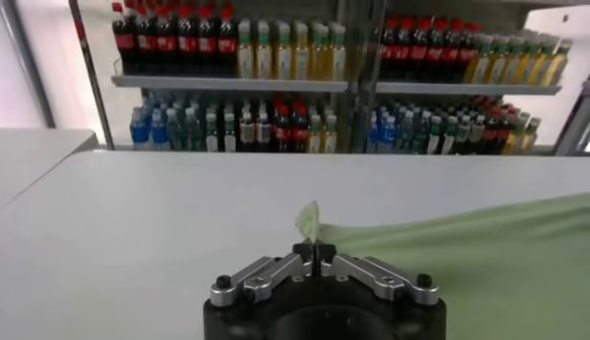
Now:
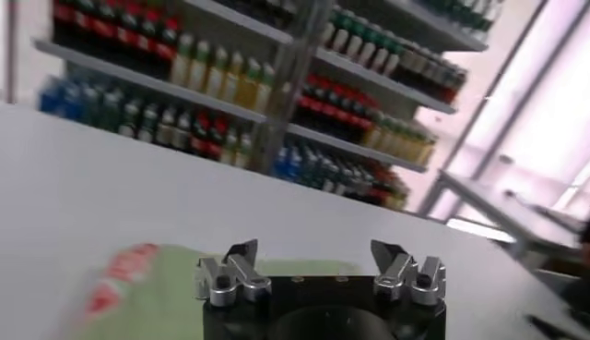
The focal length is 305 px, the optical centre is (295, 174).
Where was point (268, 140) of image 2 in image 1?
[356, 109]
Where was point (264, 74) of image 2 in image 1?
[333, 35]
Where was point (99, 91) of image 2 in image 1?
[177, 108]
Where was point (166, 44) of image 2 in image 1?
[226, 38]
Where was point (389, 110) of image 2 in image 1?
[490, 28]
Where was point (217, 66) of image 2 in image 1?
[282, 44]
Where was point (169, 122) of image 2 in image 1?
[248, 119]
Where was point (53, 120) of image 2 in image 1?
[154, 158]
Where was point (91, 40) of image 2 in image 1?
[157, 59]
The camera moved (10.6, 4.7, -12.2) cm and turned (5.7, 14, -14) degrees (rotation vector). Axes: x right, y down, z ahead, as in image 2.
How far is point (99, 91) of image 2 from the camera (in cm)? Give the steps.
Same point in image 1: (177, 108)
Lens distortion: small
Without the rotation = (177, 108) rotated by (-5.7, -14, 14) degrees = (104, 94)
Parallax in x = 104 - 99 = 5 px, too small to triangulate
Estimated depth: about 123.7 cm
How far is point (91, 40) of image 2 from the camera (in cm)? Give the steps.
Same point in image 1: (157, 59)
Lens distortion: small
Without the rotation = (157, 59) rotated by (-5.7, -14, 14) degrees = (97, 37)
Parallax in x = 97 - 91 = 6 px, too small to triangulate
Estimated depth: about 114.4 cm
